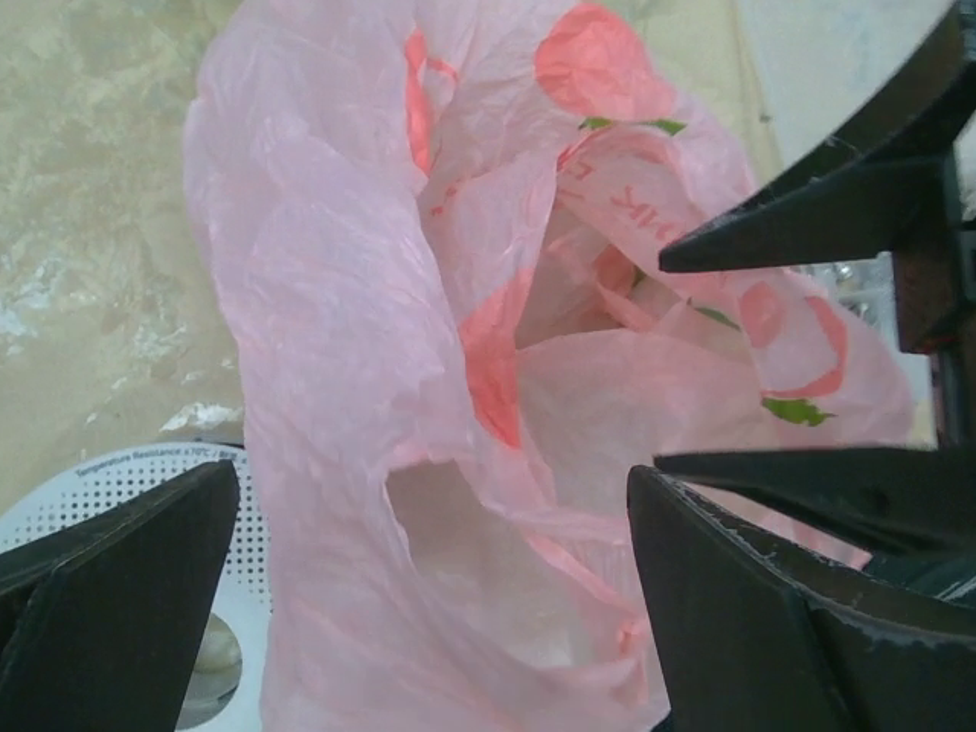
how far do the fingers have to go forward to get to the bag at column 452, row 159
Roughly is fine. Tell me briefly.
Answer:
Looks like 184 millimetres.
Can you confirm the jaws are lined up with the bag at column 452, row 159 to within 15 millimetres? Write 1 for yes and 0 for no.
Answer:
0
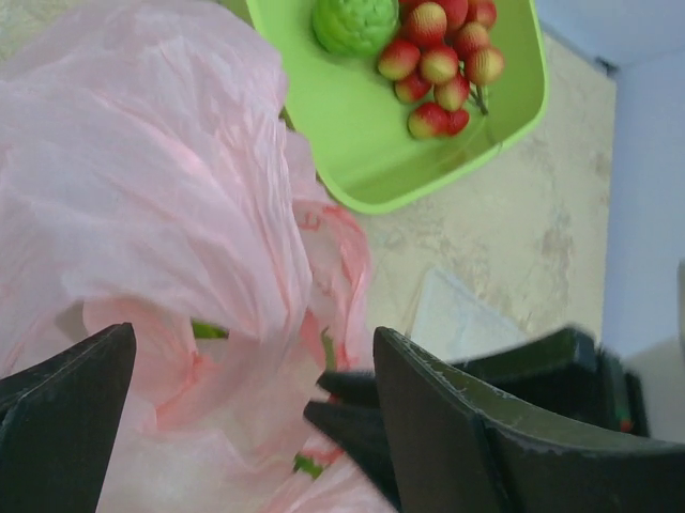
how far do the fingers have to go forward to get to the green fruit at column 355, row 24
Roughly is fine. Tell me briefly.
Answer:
Looks like 335 millimetres.
